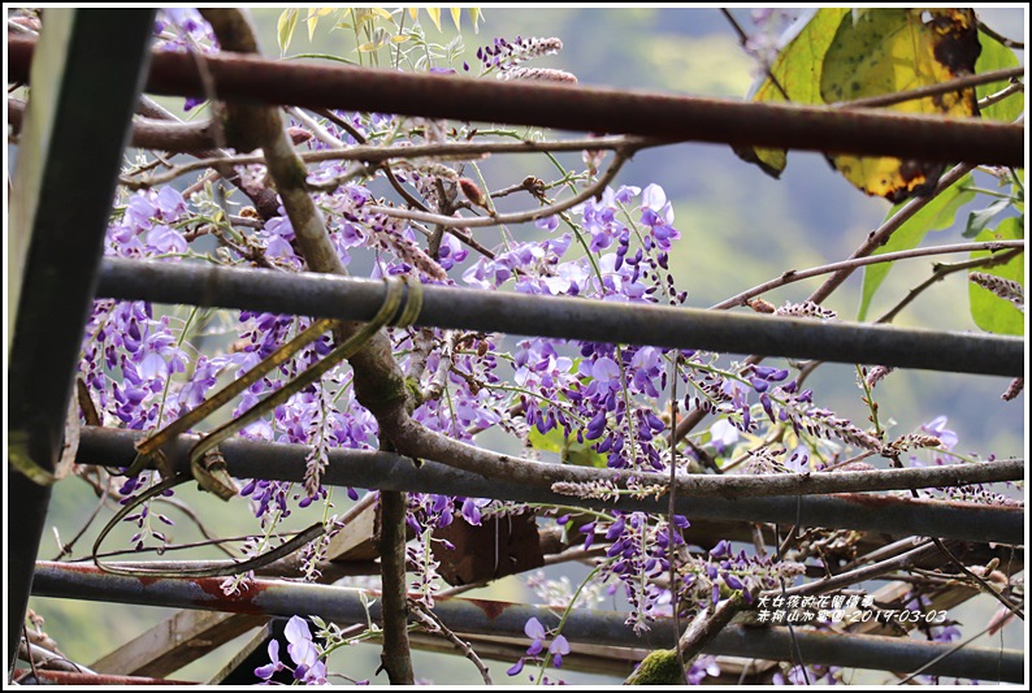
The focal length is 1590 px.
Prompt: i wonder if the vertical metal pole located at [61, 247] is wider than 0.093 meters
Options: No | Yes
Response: No

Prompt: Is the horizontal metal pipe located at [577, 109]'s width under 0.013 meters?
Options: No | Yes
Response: No

